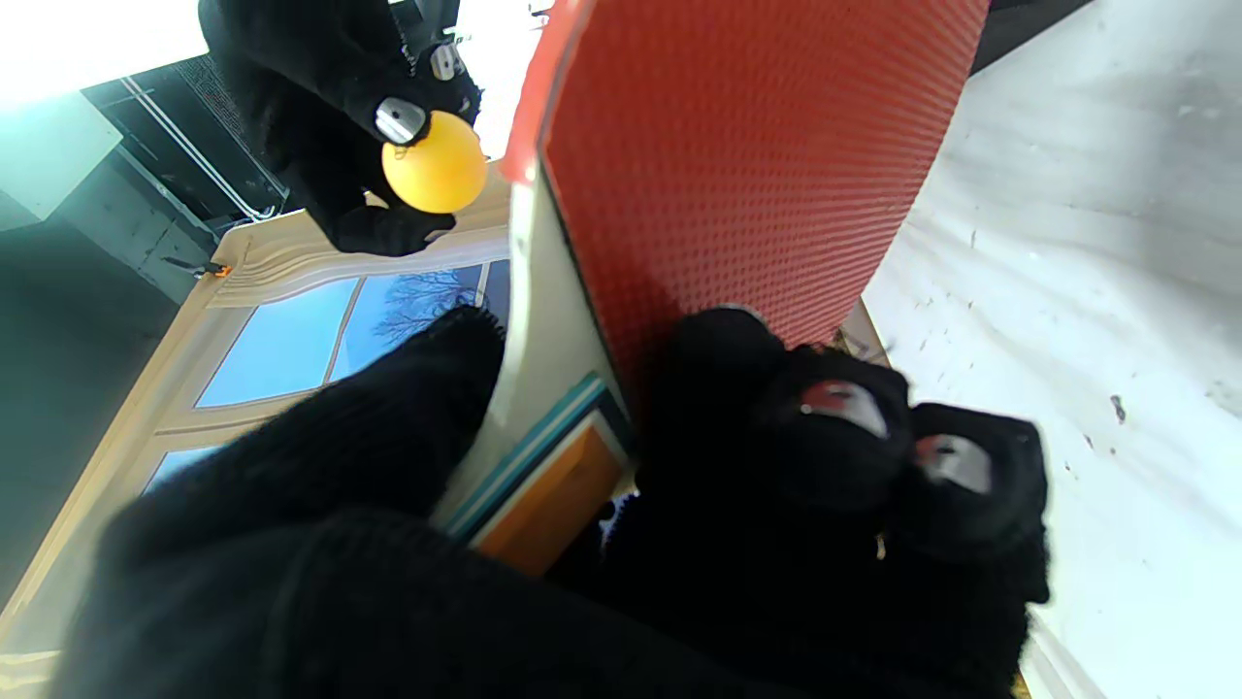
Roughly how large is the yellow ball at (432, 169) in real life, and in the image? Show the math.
Real size ≈ 4.1 cm
Opposite edges: (397, 194), (478, 138)
Apparent size = √((478 - 397)² + (194 - 138)²) = 98 px
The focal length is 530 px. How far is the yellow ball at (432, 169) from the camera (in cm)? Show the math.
Depth = focal length · real size / apparent size = 530 · 4.1 / 98 = 22.2 cm
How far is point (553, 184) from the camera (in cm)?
6.7
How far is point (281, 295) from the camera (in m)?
0.880
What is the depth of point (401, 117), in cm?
19.7
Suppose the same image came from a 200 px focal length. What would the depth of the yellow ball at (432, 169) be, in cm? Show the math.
Depth = focal length · real size / apparent size = 200 · 4.1 / 98 = 8.4 cm
